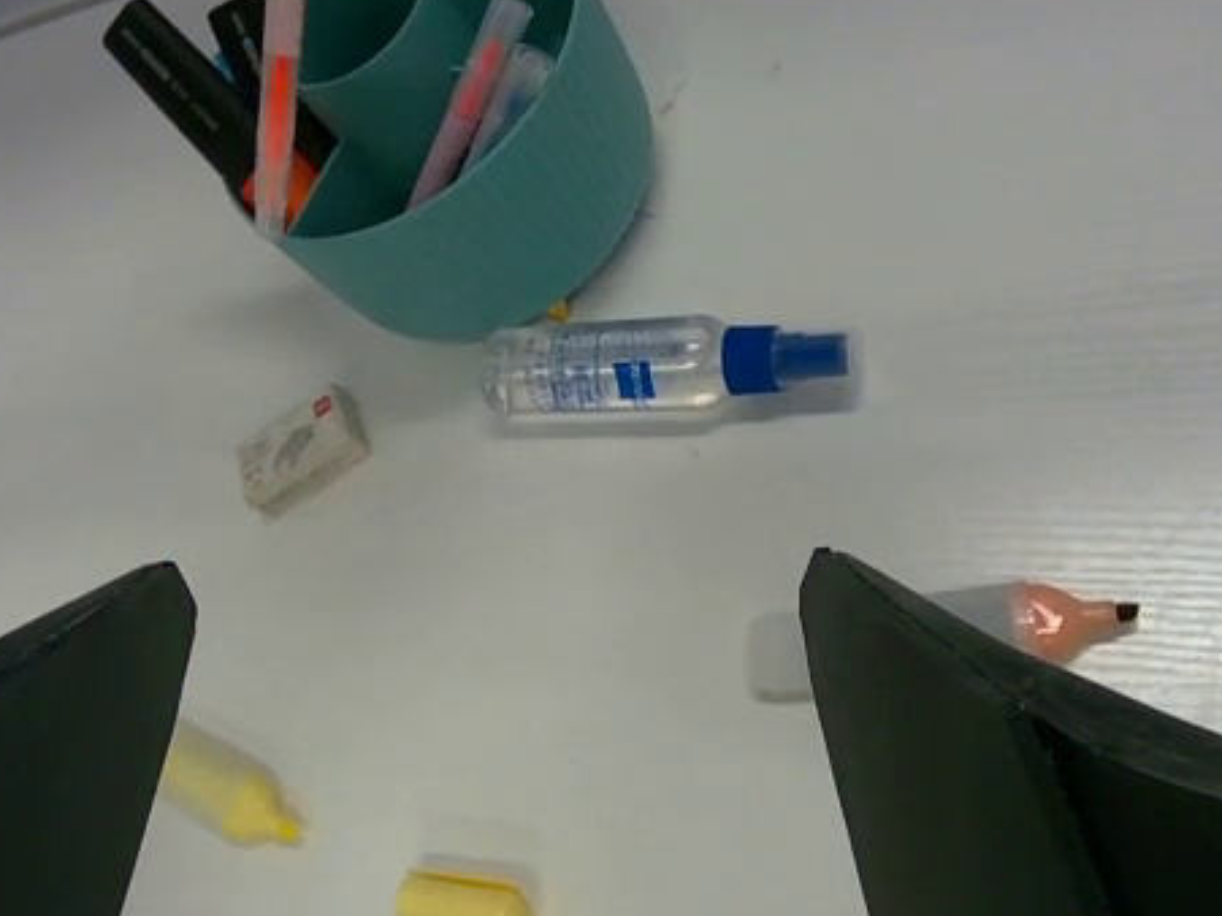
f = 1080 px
End to end, the small white box spans about 56 mm.
The direct distance between the yellow marker at column 215, row 779 and the teal container at column 467, row 264 works out to 205 mm.
From the viewpoint of this photo, the yellow marker at column 215, row 779 is 384 mm away.
In this image, the depth of the teal container is roughly 360 mm.
